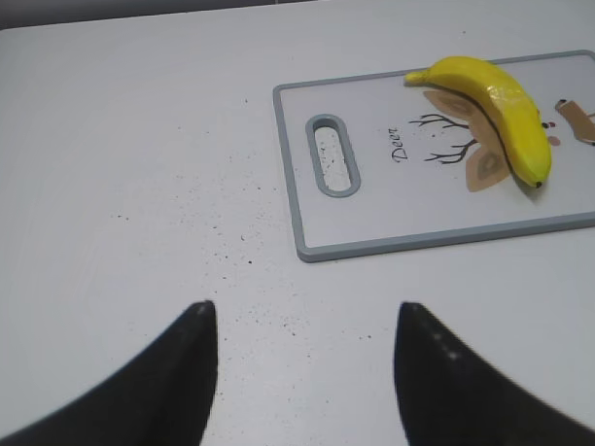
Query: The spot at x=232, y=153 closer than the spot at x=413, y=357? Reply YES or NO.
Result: NO
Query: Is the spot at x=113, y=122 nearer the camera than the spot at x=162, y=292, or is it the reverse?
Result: the spot at x=162, y=292
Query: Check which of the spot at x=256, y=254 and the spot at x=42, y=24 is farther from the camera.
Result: the spot at x=42, y=24
